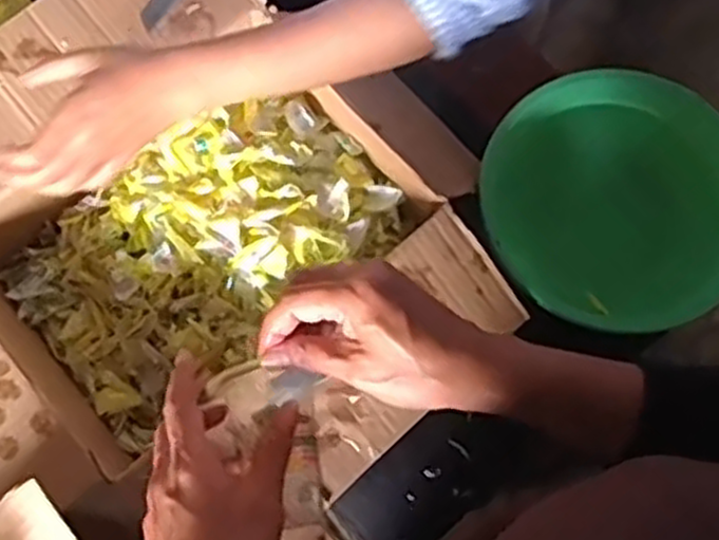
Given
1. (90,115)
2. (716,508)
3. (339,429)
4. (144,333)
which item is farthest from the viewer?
(144,333)

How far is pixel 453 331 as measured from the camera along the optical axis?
0.45 meters

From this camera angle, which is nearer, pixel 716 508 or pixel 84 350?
pixel 716 508

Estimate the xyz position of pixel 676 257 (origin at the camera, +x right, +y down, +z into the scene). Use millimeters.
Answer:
(277, -11, 733)

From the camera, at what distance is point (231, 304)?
700 millimetres

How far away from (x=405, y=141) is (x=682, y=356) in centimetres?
100.1

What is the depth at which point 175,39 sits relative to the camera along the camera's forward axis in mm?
688

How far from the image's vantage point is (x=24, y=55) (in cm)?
67.1

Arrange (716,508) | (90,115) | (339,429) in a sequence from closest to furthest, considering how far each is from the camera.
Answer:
(716,508), (90,115), (339,429)

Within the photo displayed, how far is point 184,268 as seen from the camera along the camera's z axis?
0.70 m

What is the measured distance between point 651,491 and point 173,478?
9.23 inches

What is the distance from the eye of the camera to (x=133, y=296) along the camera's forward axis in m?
0.70

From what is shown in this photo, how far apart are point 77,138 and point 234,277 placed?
0.652 feet

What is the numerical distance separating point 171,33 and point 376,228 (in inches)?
9.41

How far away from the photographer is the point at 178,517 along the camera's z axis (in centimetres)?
40.6

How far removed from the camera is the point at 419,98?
30.99 inches

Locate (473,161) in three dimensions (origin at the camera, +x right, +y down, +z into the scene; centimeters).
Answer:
(10.3, -9.8, 74.9)

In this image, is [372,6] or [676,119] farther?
[676,119]

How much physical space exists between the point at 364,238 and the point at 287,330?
24.8cm

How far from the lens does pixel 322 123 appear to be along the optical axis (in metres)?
0.73

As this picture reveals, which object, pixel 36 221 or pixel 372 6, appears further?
pixel 36 221

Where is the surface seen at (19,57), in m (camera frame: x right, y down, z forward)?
(-0.281, -0.175, 0.670)

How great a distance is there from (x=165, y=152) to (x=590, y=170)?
0.38 metres
